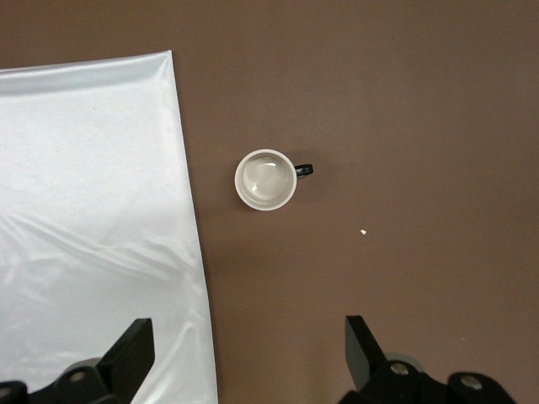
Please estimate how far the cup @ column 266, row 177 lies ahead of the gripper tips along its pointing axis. 0.423 metres
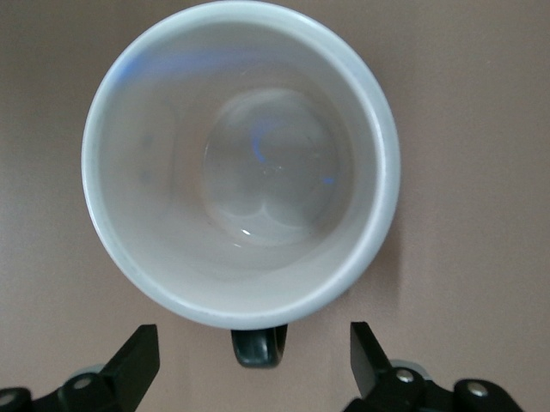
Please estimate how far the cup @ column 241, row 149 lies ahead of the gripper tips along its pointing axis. 0.028 metres
